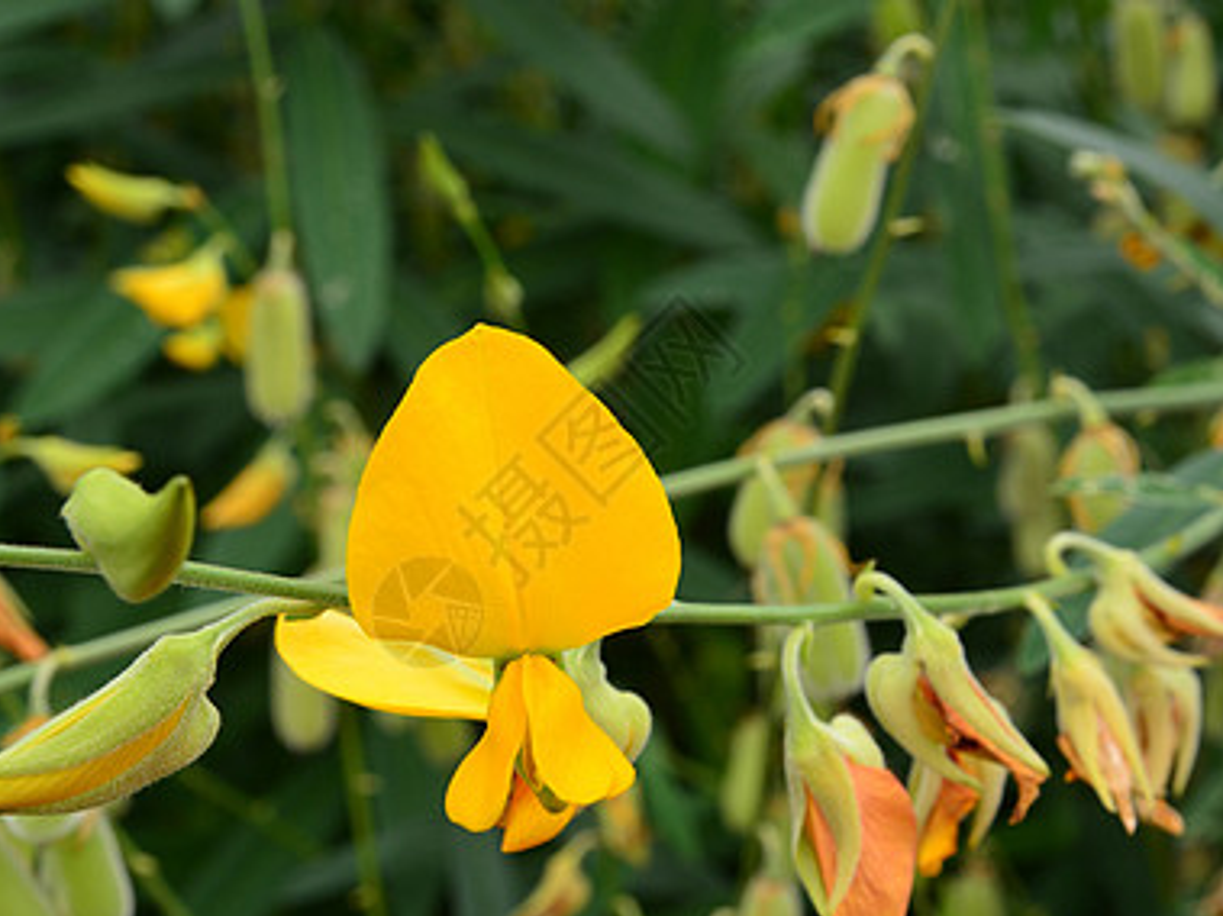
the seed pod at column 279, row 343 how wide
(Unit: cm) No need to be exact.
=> 1 centimeter
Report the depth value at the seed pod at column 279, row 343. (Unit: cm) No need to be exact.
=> 39 centimeters
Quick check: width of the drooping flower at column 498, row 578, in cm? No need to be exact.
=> 3 centimeters
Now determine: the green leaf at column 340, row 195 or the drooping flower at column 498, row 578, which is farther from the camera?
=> the green leaf
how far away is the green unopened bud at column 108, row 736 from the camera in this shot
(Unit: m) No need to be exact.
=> 0.21 meters
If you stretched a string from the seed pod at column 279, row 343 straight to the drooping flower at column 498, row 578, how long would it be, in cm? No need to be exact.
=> 18 centimeters
